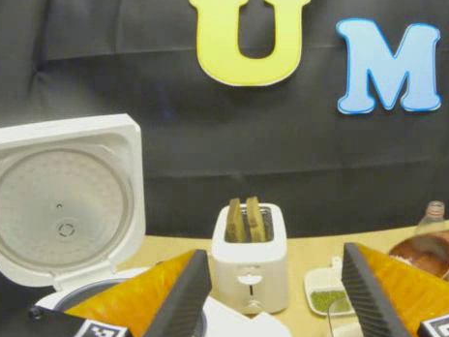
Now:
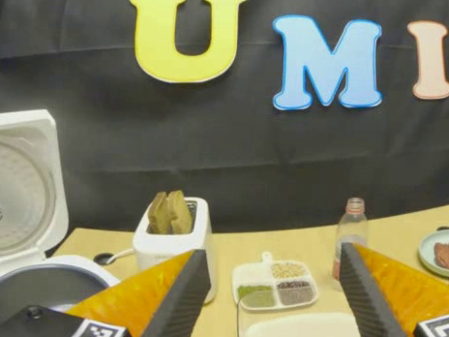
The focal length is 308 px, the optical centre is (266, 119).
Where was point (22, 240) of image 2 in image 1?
[93, 255]
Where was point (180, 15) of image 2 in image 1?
[243, 17]
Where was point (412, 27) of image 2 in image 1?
out of view
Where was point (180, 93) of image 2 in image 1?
[243, 96]
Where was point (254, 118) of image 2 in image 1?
[318, 122]
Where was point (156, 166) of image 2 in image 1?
[218, 171]
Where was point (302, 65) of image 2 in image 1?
[365, 68]
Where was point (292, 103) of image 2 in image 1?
[356, 107]
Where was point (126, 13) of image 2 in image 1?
[185, 14]
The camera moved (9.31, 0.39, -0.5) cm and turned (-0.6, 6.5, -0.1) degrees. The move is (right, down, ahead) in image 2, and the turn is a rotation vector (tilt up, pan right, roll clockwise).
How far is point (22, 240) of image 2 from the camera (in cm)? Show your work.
In image 1: (93, 255)
Lens distortion: too large to triangulate
Depth by eye ≈ 35.0 cm
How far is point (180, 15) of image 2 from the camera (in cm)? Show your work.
In image 1: (243, 17)
Lens distortion: too large to triangulate
Depth by eye ≈ 86.3 cm
